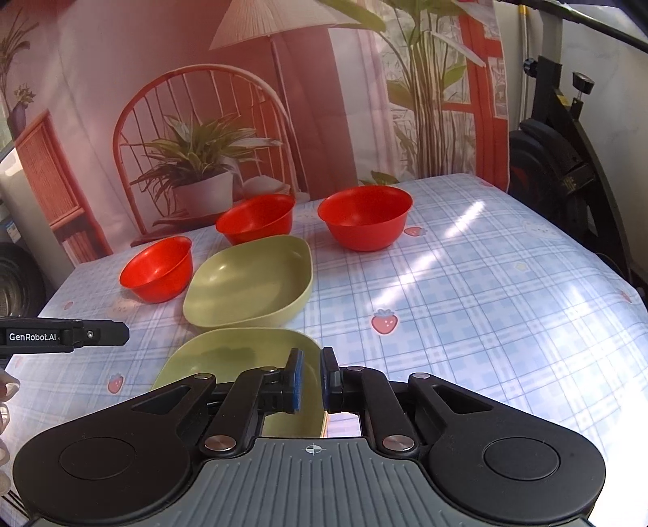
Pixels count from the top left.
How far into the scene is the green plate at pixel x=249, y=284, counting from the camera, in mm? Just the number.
377
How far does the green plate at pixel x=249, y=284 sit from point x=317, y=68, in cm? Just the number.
45.2
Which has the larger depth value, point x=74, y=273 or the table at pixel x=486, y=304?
point x=74, y=273
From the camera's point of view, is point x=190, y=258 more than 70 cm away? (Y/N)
N
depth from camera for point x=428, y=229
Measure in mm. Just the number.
393
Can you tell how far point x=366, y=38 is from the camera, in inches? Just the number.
17.8
